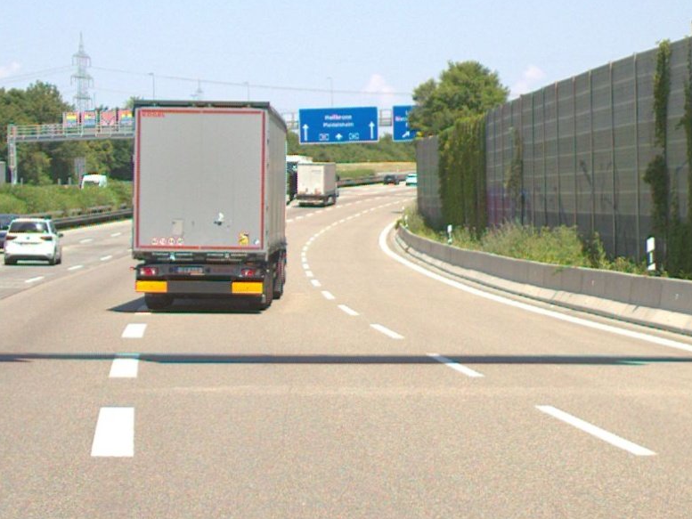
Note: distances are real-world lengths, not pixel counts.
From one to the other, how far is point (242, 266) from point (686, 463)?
35.8m

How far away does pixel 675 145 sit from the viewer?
217 feet

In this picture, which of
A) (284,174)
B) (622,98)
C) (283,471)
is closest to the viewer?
(283,471)

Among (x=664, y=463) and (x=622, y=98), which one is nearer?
(x=664, y=463)

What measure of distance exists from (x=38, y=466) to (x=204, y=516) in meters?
3.63

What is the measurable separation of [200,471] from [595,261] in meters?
45.8

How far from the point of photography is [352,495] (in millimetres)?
18119

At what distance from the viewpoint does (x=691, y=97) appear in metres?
63.5

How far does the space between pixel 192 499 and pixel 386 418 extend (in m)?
7.81

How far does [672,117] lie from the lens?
66596 mm

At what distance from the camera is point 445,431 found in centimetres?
2423

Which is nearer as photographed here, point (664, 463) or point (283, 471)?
point (283, 471)

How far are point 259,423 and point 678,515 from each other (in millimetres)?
7782

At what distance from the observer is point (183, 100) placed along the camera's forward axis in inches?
2212

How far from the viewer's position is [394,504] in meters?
17.5

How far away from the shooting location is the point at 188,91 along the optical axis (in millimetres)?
56507

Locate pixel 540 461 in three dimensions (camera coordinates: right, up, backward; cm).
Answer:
(134, -138, -2102)

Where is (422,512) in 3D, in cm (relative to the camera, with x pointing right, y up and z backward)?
(43, -141, -1712)

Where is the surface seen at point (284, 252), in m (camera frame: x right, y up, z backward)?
(-1.14, 0.14, -56.46)

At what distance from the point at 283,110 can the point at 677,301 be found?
8345mm

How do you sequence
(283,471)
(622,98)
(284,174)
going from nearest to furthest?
1. (283,471)
2. (284,174)
3. (622,98)

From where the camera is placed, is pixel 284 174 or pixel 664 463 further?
pixel 284 174

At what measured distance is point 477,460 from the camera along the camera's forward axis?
2098 cm
